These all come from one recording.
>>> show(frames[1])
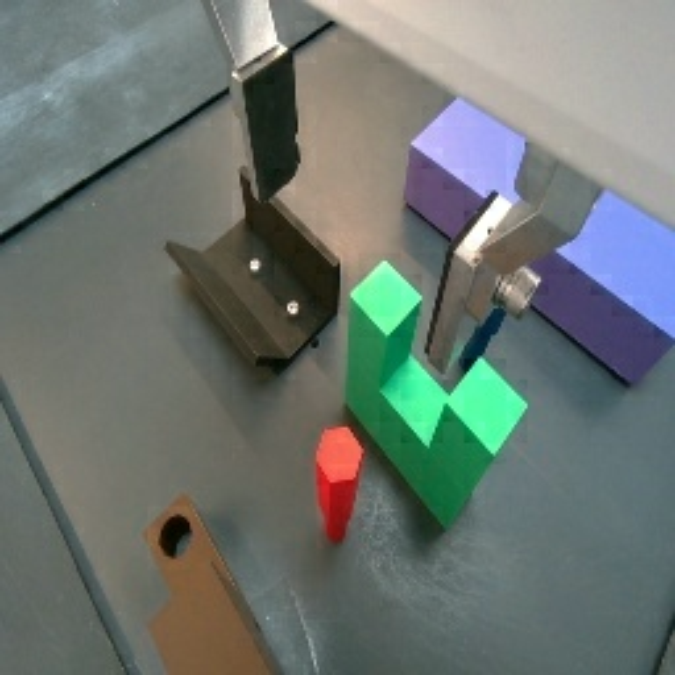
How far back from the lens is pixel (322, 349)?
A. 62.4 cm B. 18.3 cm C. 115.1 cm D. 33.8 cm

D

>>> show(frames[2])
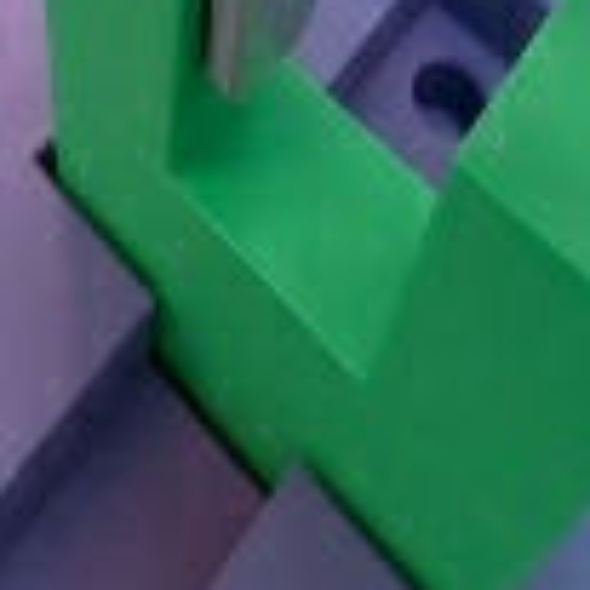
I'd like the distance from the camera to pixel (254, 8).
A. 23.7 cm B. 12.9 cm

B

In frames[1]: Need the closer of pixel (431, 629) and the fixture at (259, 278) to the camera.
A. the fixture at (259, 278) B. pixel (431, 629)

B

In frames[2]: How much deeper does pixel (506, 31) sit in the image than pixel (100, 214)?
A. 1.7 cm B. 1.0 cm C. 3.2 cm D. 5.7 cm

D

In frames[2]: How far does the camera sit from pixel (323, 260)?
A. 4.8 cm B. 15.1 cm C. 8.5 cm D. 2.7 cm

B

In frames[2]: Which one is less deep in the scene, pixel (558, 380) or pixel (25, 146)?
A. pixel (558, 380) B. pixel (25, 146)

A

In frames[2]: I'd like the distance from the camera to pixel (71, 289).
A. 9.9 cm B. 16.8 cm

B

